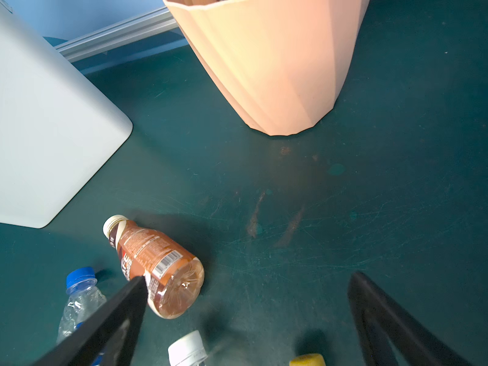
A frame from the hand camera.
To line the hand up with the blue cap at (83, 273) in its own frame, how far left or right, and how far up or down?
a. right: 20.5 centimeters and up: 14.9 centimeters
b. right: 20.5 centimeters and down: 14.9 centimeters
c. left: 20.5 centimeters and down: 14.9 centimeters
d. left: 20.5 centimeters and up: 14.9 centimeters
c. left: 20.5 centimeters and down: 14.9 centimeters
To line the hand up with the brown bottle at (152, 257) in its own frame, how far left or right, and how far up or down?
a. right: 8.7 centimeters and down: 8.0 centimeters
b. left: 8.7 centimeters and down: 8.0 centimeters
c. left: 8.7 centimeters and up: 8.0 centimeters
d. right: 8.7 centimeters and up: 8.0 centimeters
b. left: 8.7 centimeters and down: 8.0 centimeters
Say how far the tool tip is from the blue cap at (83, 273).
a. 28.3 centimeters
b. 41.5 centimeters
a. 28.3 centimeters
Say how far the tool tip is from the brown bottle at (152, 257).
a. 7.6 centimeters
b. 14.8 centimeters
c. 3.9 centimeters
b. 14.8 centimeters
